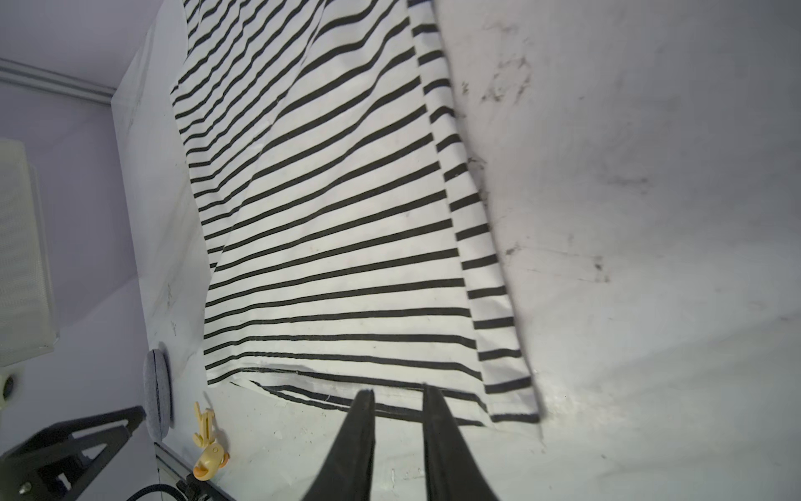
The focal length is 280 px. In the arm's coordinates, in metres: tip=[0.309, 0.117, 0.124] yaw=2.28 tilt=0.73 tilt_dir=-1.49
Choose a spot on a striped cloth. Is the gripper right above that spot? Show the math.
Striped cloth: pixel (357, 291)
Where the gripper would land: (489, 317)
Gap right in the image ≈ -0.112 m
Gap up in the image ≈ 0.001 m
Image right, in the arm's axes = (cos(yaw), sin(yaw)) = (cos(2.28), sin(2.28)) = (-0.651, 0.759)
Image up, in the arm's axes = (-sin(yaw), cos(yaw)) = (-0.759, -0.651)
Move = gap right · image right + gap up · image up = -0.112 · (-0.651, 0.759) + 0.001 · (-0.759, -0.651) = (0.072, -0.086) m
Goal = tip + move = (0.309, 0.117) + (0.072, -0.086) = (0.381, 0.031) m
Length of the move = √(0.072² + (-0.086)²) = 0.112 m
Lined up (within 0.02 m)? 0.112 ≥ 0.02, so no
